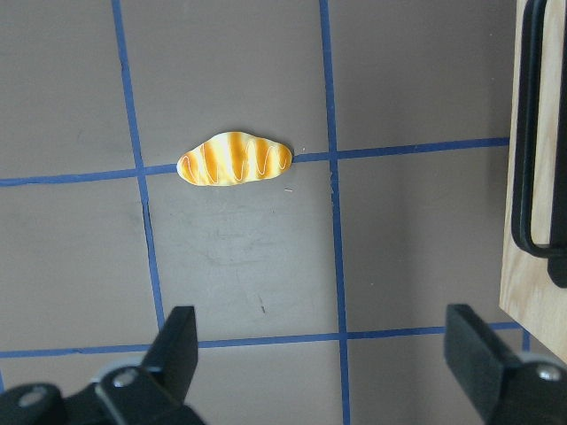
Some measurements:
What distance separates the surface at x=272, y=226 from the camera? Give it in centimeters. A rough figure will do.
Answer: The surface at x=272, y=226 appears at a camera distance of 52 cm.
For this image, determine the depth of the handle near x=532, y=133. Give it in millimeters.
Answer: The handle near x=532, y=133 is at a depth of 263 mm.
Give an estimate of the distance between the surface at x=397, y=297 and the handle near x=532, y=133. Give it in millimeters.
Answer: The distance from the surface at x=397, y=297 to the handle near x=532, y=133 is 321 mm.
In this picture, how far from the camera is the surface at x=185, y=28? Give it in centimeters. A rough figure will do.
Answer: The surface at x=185, y=28 is at a depth of 48 cm.
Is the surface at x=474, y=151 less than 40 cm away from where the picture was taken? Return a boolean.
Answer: False
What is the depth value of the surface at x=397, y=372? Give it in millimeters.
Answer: The surface at x=397, y=372 has a depth from the camera of 560 mm.
